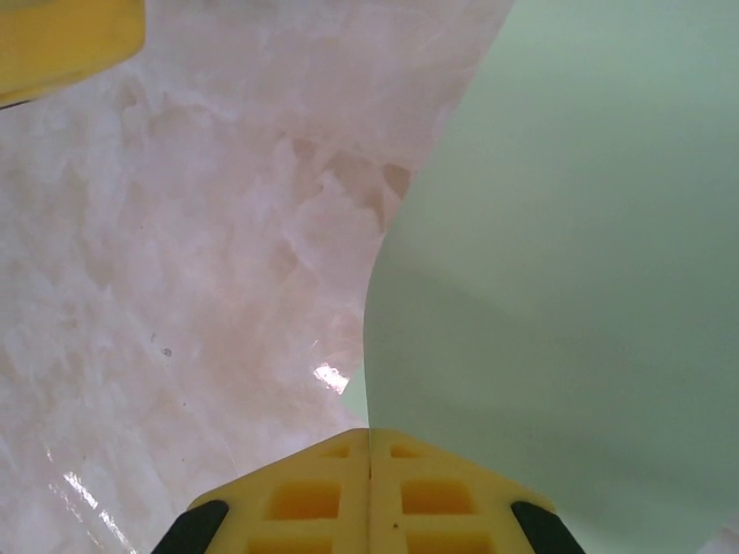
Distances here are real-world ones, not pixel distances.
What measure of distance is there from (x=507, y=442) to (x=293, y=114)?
0.397ft

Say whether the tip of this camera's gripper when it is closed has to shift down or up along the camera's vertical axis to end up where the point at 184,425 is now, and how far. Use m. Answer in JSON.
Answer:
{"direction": "down", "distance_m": 0.022}

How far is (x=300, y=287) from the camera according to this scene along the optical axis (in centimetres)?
15.4

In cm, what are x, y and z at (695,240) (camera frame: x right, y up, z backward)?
(7.2, 0.9, -9.9)

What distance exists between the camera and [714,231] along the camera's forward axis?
0.097 metres

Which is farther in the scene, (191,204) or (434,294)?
(191,204)

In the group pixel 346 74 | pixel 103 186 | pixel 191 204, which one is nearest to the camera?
pixel 346 74

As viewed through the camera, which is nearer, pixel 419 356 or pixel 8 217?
pixel 419 356

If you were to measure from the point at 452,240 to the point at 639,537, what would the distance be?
0.283ft

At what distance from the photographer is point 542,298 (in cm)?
11.5

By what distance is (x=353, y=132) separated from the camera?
143 millimetres

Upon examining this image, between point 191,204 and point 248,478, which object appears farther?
point 191,204

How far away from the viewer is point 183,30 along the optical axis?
17.3cm

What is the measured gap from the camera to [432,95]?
13.1 centimetres

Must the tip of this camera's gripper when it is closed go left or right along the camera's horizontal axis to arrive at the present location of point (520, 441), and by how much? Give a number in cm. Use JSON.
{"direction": "right", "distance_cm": 3.8}

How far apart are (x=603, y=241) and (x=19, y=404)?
0.281m

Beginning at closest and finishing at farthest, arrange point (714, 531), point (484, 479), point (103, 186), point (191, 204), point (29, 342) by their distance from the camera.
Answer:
point (484, 479)
point (714, 531)
point (191, 204)
point (103, 186)
point (29, 342)

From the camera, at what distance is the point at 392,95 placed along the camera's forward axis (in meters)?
0.137

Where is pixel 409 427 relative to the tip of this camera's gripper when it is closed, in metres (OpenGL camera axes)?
(0.011, -0.008, -0.041)

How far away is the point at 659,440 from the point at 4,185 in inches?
11.82

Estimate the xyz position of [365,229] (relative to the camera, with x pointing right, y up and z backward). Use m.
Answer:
(-0.001, 0.017, -0.142)

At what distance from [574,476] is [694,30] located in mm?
107

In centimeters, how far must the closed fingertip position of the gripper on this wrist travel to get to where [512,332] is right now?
5.0

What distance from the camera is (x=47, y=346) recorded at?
22.1 centimetres

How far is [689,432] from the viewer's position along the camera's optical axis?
0.335 feet

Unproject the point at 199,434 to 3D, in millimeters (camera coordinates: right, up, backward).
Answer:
(-67, -60, -178)

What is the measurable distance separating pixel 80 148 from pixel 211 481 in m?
0.158
